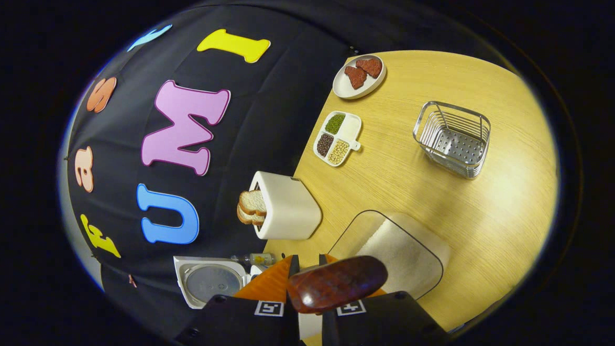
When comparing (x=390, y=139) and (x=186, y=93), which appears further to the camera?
(x=186, y=93)

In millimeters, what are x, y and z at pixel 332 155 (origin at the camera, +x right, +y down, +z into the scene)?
(69, -53, 457)

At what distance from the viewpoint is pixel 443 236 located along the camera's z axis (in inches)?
7.25

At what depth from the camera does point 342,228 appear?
382mm

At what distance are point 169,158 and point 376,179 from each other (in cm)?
69.1

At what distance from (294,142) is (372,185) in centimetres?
44.3

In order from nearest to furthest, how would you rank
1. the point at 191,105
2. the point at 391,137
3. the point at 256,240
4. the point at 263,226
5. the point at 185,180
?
the point at 391,137
the point at 263,226
the point at 191,105
the point at 185,180
the point at 256,240

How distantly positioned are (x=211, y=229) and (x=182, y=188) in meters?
0.255

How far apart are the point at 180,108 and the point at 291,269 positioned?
67.1 centimetres

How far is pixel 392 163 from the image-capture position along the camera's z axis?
0.311m

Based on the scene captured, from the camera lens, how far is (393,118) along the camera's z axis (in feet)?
1.052

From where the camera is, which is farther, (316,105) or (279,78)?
(316,105)

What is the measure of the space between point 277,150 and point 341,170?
1.111 feet

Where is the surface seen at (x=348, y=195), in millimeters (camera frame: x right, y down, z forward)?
(99, 60, 392)

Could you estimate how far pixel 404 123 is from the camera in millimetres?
296

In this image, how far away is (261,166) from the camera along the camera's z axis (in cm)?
67.1

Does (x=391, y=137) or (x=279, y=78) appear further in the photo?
(x=279, y=78)

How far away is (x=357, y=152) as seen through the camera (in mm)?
399

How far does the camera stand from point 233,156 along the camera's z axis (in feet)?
1.990

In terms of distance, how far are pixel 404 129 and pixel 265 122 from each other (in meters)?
0.501

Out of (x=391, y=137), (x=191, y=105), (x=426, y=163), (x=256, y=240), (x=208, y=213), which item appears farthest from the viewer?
(x=256, y=240)

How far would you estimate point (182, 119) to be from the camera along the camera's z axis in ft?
1.522

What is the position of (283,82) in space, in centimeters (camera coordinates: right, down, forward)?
(-9.6, -42.4, 59.3)
